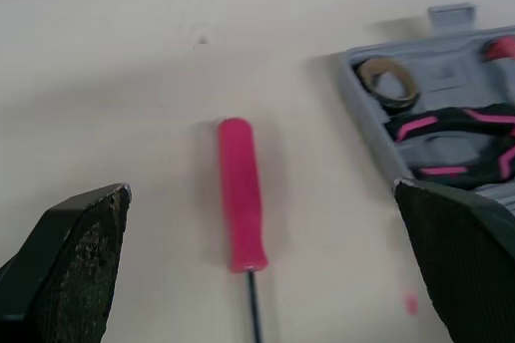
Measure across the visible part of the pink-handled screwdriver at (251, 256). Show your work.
Actual span: about 1.6 cm
Opposite edges: (232, 258), (265, 255)
Apparent span = sqrt((265 - 232)^2 + (258 - 255)^2) = 33 px
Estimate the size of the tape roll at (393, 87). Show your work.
Actual span: about 4.2 cm
Opposite edges: (367, 59), (411, 106)
Apparent span = sqrt((411 - 367)^2 + (106 - 59)^2) = 64 px
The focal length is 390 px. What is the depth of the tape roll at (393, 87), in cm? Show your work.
Distance from the camera = focal length * actual span / apparent span = 390 * 4.2 / 64 = 25.6 cm
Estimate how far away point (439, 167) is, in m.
0.216
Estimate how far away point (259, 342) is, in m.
0.178
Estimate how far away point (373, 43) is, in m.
0.280
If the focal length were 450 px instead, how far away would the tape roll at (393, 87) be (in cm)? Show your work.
Distance from the camera = focal length * actual span / apparent span = 450 * 4.2 / 64 = 29.5 cm
